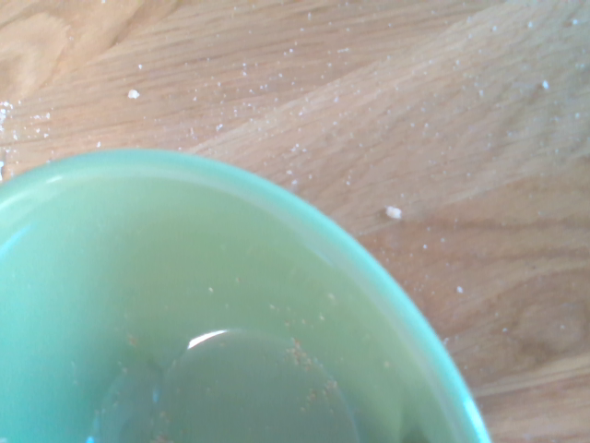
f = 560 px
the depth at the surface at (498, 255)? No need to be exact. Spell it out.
six inches
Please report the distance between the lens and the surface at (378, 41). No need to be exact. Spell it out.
seven inches
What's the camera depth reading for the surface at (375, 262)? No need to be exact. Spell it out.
six inches
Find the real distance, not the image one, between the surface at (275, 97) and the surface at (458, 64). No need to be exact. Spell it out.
two inches
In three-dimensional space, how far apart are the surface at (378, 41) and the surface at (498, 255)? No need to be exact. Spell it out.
three inches
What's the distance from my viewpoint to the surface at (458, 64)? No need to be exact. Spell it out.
seven inches
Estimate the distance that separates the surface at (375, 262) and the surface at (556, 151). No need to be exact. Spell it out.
two inches
